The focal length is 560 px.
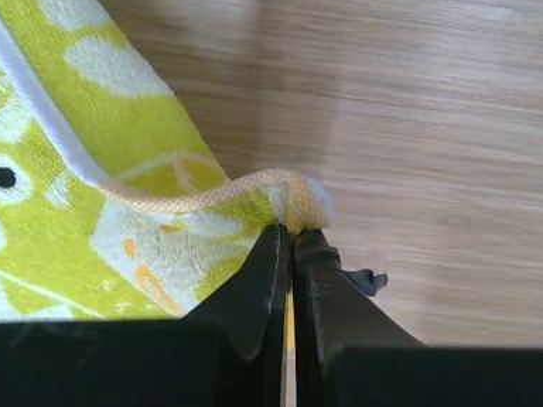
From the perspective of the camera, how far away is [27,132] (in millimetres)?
199

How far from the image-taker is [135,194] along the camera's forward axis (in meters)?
0.164

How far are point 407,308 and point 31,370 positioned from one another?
0.240 meters

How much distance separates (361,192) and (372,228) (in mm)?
19

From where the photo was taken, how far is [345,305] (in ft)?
0.293

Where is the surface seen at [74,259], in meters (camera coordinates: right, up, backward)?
(-0.077, -0.021, -0.222)

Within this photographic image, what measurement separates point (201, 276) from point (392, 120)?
0.293ft

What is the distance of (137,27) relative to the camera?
0.629ft

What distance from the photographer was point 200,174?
0.181 metres

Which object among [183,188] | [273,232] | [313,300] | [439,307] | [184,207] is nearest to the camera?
[313,300]

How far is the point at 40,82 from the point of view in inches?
6.61

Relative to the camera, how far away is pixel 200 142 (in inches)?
7.40

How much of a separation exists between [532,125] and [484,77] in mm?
28

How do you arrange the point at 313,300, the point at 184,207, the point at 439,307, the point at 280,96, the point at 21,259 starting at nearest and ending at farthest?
the point at 313,300
the point at 184,207
the point at 280,96
the point at 21,259
the point at 439,307

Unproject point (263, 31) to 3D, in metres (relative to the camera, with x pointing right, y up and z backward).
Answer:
(-0.003, 0.059, -0.189)

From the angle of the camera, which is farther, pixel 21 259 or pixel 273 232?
pixel 21 259

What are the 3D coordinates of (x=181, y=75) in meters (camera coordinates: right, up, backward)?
(-0.032, 0.047, -0.201)

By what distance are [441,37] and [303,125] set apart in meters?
0.059

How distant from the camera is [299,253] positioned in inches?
4.65

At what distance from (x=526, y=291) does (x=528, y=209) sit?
1.83 inches

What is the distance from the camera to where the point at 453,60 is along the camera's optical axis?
18.8 cm

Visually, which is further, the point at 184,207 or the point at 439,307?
the point at 439,307

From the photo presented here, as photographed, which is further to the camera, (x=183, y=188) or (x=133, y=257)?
(x=133, y=257)
